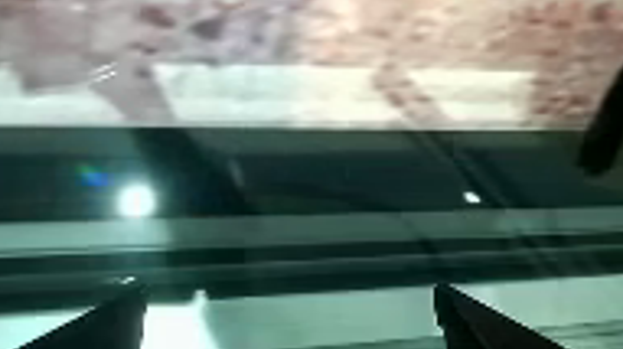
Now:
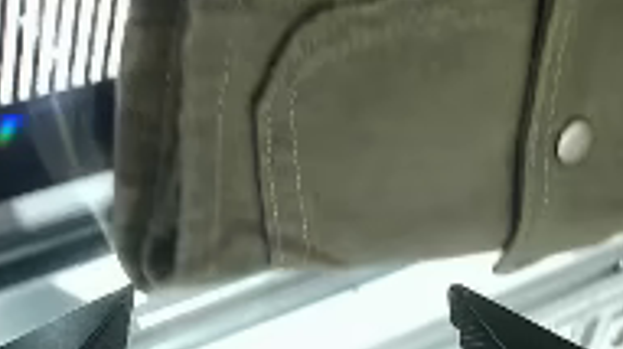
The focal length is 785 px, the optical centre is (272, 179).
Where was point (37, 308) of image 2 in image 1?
[339, 315]
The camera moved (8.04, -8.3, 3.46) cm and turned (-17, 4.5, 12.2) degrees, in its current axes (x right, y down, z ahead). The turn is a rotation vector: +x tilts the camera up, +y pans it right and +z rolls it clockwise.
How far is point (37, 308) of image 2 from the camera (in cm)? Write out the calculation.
Same point in image 1: (339, 315)
Lens distortion: small
With the camera's turn undone = (339, 315) rotated by (17, -4.5, -12.2) degrees = (279, 71)
Parallax in x = 279 - 37 = 242 px
Pixels from centre = 279 - 272 = 7 px
Depth = (focal length × move right - pixels from centre × move ahead) / parallax = (785 × 8.04 - 7 × 3.46) / 242 = (6311.4 - 24.22) / 242 = 6287.18 / 242 = 26.0 cm
